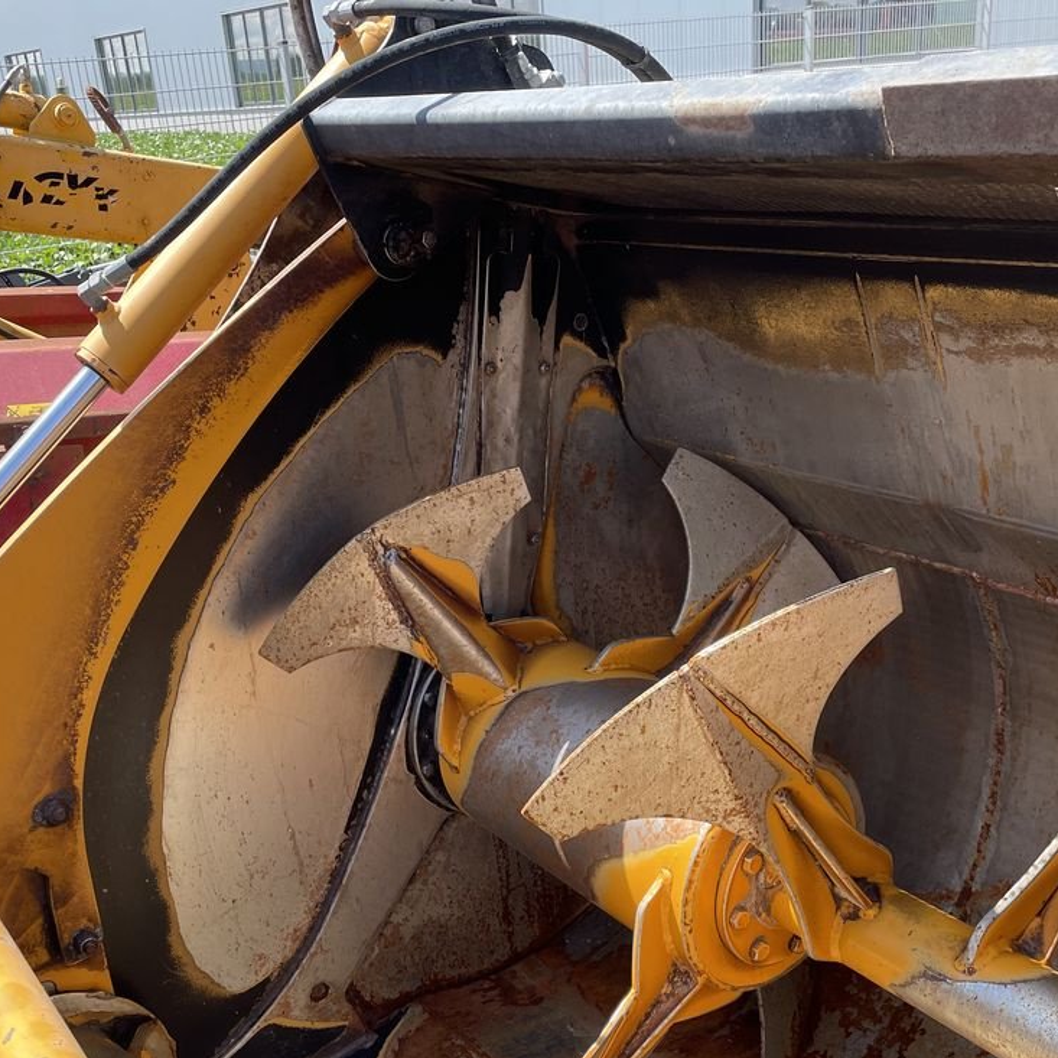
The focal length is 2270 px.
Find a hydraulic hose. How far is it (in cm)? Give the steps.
Pixel: (360, 78)
Edge pixels: (78, 292), (614, 32)
Apparent size = √((614 - 78)² + (292 - 32)²) = 596 px
Real size ≈ 62.6 cm
Depth = focal length · real size / apparent size = 2270 · 62.6 / 596 = 238.4 cm
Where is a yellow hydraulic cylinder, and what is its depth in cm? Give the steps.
Pixel: (212, 241)
Edge pixels: (101, 376), (388, 19)
Apparent size = √((388 - 101)² + (376 - 19)²) = 458 px
Real size ≈ 48.4 cm
Depth = focal length · real size / apparent size = 2270 · 48.4 / 458 = 239.9 cm
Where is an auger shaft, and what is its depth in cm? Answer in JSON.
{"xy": [768, 826], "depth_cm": 218.3}
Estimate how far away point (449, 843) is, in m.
2.735
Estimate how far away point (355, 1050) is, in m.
2.676
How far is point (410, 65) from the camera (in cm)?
244.9
